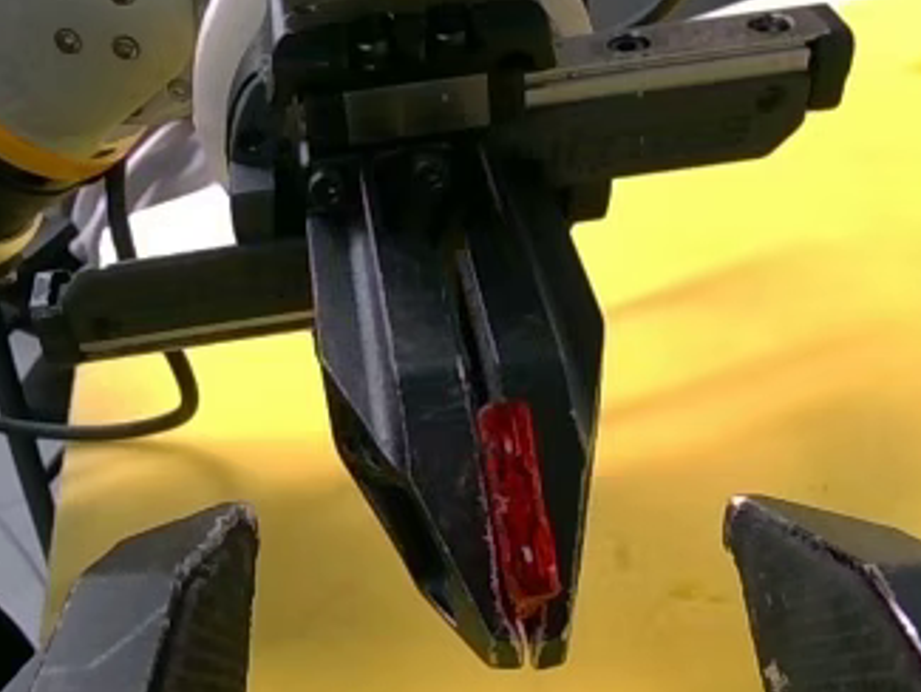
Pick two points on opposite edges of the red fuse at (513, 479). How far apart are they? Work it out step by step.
True size ≈ 2.3 cm
Opposite edges: (502, 400), (535, 619)
Apparent size = √((535 - 502)² + (619 - 400)²) = 221 px
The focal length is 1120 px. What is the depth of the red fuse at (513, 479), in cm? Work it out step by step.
Distance from the camera = focal length · true size / apparent size = 1120 · 2.3 / 221 = 11.7 cm
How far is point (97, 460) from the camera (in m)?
0.374
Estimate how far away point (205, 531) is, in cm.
8.7
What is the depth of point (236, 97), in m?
0.161
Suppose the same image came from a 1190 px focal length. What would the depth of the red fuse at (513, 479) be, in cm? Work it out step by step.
Distance from the camera = focal length · true size / apparent size = 1190 · 2.3 / 221 = 12.4 cm
